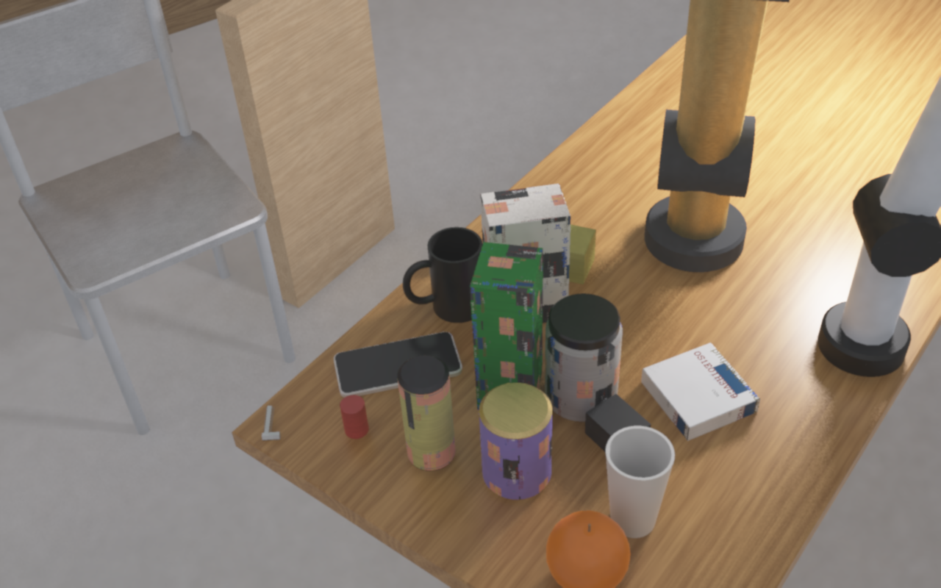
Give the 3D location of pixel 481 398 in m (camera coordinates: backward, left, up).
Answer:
(-1.195, -0.012, -0.119)

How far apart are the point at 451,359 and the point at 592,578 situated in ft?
1.173

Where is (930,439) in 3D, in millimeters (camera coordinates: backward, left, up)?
(-2332, -1016, -321)

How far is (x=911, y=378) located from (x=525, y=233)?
63.39 inches

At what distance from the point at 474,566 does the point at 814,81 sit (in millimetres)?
1020

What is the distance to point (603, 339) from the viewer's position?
1.104m

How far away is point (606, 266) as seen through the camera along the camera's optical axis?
137.8cm

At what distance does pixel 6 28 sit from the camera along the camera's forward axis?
2.136 meters

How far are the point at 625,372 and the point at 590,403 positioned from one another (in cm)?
9.8

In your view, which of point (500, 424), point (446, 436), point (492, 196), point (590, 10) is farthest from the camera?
point (590, 10)

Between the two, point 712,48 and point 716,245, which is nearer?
point 712,48

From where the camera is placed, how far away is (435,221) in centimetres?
295.7

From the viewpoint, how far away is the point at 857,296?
1.179 meters

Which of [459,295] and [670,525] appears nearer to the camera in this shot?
[670,525]

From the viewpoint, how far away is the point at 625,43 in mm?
3610

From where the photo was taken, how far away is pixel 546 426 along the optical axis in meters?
1.054

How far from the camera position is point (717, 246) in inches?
52.93
